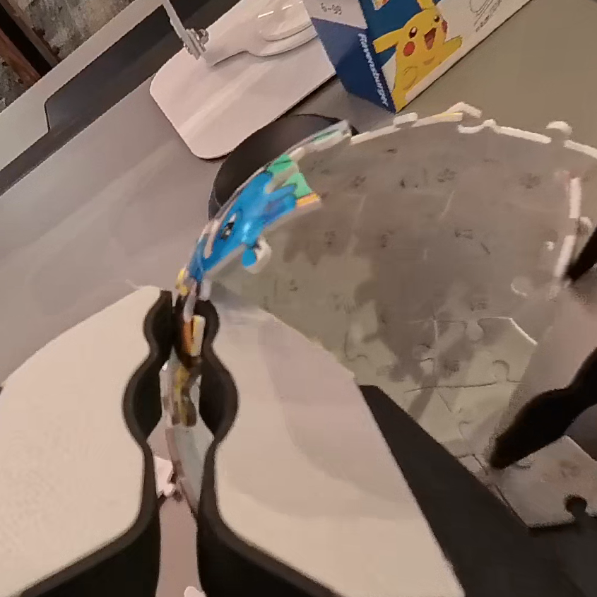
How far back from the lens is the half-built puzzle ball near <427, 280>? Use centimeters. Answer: 20 cm
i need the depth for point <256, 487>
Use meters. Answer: 0.08 m
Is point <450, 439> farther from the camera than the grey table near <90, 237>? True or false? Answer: false
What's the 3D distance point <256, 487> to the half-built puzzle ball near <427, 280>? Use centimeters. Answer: 14 cm
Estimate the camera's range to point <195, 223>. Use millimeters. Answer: 337 mm
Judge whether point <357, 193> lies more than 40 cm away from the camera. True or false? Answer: false
